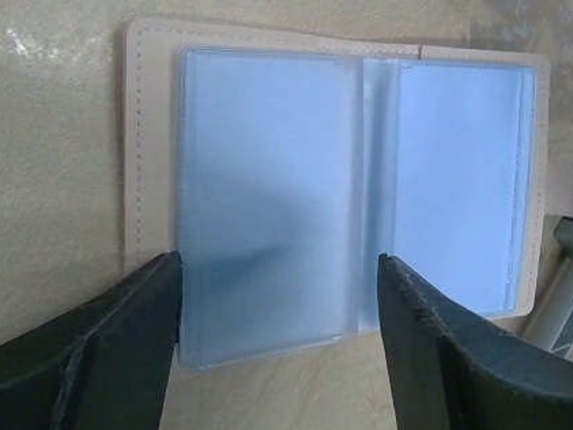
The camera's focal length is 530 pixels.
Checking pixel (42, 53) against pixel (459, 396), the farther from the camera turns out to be pixel (42, 53).
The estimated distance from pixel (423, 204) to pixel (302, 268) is 50 millimetres.
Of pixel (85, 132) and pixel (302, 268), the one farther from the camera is pixel (302, 268).
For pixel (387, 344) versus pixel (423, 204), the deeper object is pixel (423, 204).
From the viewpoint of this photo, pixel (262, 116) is 157 millimetres away.
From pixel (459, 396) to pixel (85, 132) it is 109 millimetres.
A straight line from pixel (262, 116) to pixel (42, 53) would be 60 millimetres long.
